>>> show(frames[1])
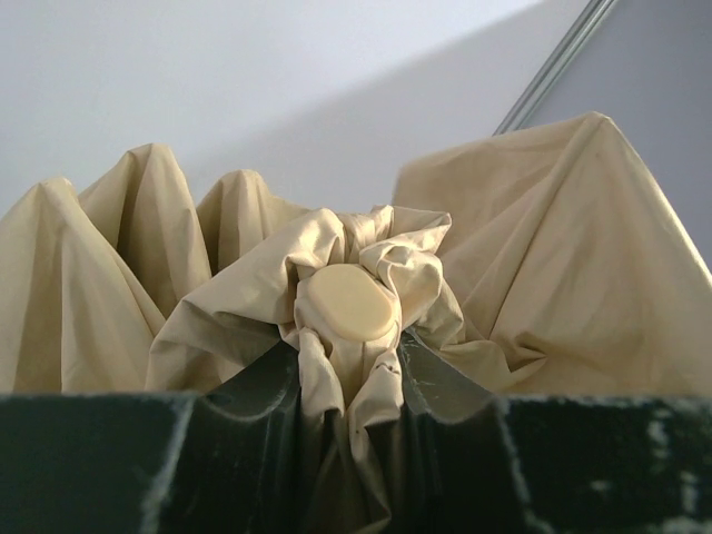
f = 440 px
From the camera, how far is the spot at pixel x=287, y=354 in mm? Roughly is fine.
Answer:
104
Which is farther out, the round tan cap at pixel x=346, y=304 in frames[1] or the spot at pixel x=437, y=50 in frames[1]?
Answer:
spot at pixel x=437, y=50 in frames[1]
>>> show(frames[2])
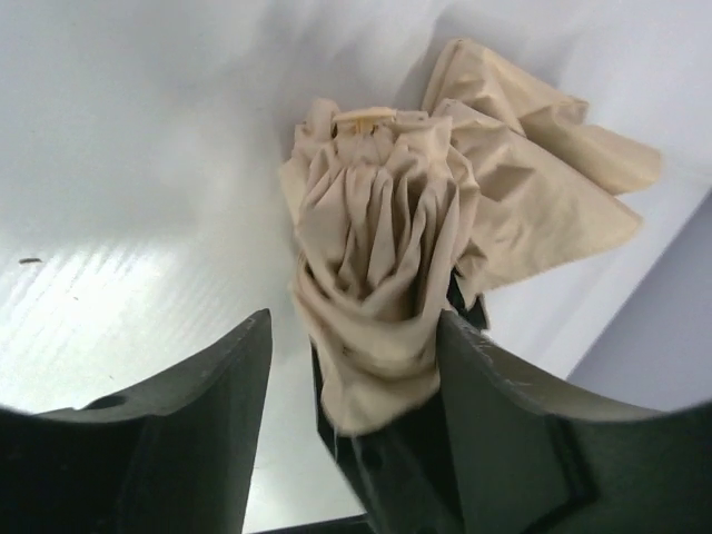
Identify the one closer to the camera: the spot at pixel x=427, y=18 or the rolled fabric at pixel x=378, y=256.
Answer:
rolled fabric at pixel x=378, y=256
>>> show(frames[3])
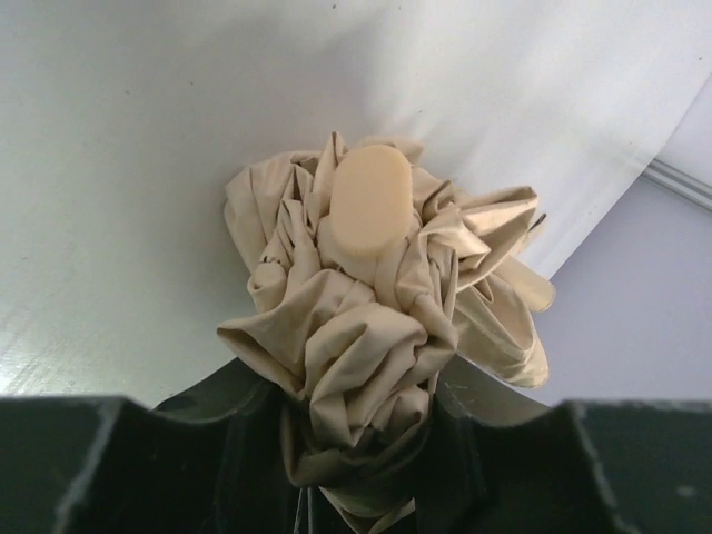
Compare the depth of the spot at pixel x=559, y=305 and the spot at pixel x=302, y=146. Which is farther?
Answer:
spot at pixel x=559, y=305
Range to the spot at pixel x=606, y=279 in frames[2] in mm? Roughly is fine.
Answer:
562
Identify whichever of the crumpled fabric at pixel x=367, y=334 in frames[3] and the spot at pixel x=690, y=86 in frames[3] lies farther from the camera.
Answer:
spot at pixel x=690, y=86 in frames[3]
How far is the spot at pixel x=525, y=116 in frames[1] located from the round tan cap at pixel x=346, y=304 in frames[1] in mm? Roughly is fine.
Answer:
942
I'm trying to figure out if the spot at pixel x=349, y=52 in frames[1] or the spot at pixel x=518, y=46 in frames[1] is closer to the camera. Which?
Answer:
spot at pixel x=349, y=52 in frames[1]
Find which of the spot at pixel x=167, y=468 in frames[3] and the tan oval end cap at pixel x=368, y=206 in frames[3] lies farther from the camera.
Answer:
tan oval end cap at pixel x=368, y=206 in frames[3]
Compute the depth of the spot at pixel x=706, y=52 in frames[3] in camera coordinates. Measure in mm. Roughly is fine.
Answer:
442
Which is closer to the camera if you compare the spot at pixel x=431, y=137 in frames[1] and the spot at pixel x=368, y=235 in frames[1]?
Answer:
spot at pixel x=368, y=235 in frames[1]
